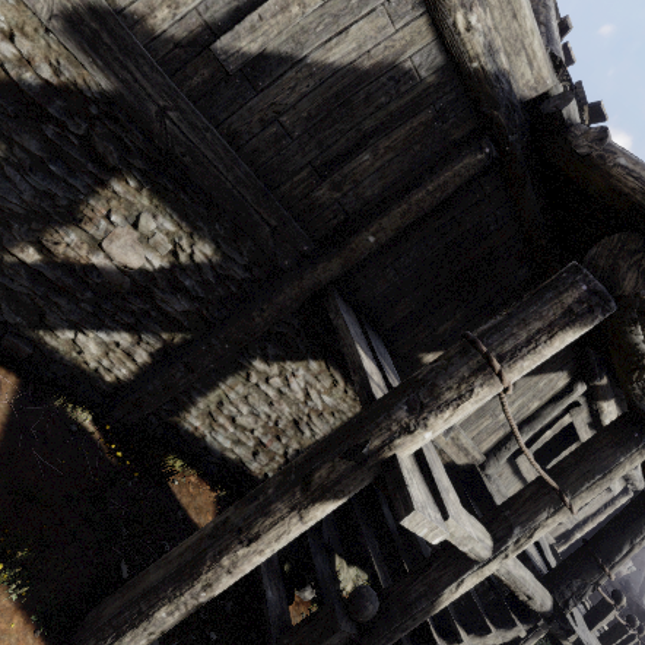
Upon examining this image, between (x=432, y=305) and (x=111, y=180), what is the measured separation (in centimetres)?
359

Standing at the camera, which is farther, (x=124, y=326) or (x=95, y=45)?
(x=124, y=326)

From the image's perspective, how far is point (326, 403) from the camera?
19.4 ft

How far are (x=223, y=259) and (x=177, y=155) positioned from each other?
3.46ft

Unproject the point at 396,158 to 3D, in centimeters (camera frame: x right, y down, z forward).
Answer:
(72, -160, 441)

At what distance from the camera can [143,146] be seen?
3.74 meters

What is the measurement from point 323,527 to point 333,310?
120 inches

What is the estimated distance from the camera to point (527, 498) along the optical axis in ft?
14.8

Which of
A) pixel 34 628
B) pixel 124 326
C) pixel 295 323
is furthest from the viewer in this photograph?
pixel 295 323

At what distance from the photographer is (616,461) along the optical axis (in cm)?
432

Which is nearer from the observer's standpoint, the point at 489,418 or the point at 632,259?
the point at 632,259

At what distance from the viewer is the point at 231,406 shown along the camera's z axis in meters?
5.49

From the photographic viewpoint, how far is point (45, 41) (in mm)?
3191

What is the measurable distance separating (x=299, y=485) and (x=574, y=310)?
2164 mm

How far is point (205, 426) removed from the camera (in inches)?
218

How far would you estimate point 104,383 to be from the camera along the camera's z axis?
489 cm

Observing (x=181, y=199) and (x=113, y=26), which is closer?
(x=113, y=26)

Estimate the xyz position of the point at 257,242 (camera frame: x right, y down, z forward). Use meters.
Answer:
(-0.60, -0.76, 4.45)

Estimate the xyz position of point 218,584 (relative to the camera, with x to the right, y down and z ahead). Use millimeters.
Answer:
(-690, 1759, 3308)

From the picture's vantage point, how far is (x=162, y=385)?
196 inches

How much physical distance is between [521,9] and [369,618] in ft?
18.7

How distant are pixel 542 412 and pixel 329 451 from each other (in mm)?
5537

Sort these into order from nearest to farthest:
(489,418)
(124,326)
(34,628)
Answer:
(34,628)
(124,326)
(489,418)
